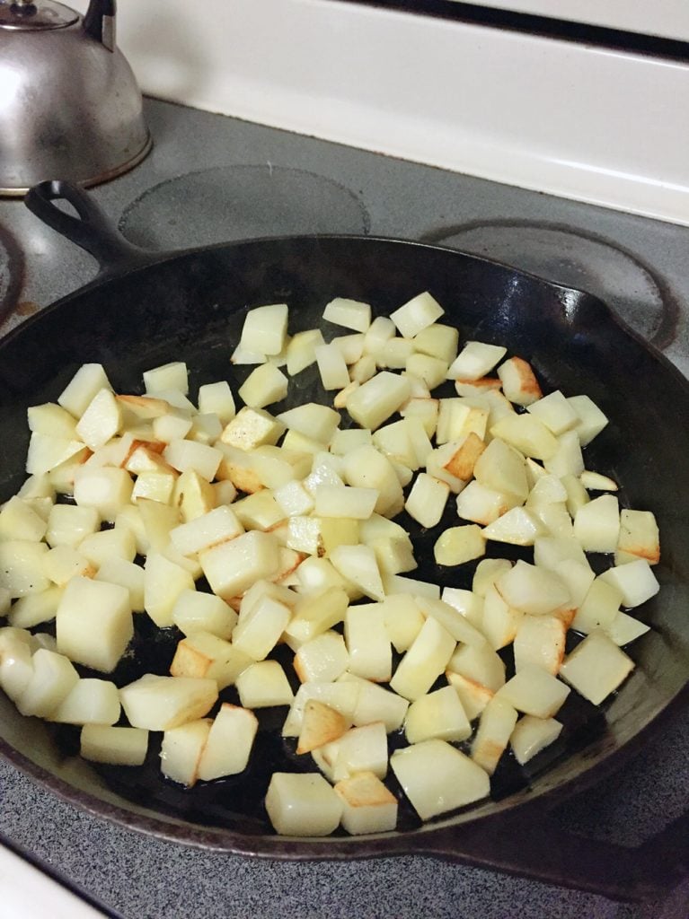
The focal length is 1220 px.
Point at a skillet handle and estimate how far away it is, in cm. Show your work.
Location: (569, 854)
Edge pixels: (422, 838), (687, 870)
Span in the image = sqrt((687 - 422)^2 + (870 - 838)^2) = 267 px
Actual span: about 8.7 cm
Distance = focal length * actual span / span in the image = 1220 * 8.7 / 267 = 39.8 cm
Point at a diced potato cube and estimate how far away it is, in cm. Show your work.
Location: (166, 700)
Edge pixels: (122, 705), (217, 695)
Span in the image = sqrt((217 - 122)^2 + (705 - 695)^2) = 96 px
Actual span: about 3.7 cm
Distance = focal length * actual span / span in the image = 1220 * 3.7 / 96 = 47.0 cm
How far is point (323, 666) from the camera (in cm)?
50.3
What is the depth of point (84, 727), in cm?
47.6
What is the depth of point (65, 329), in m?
0.600
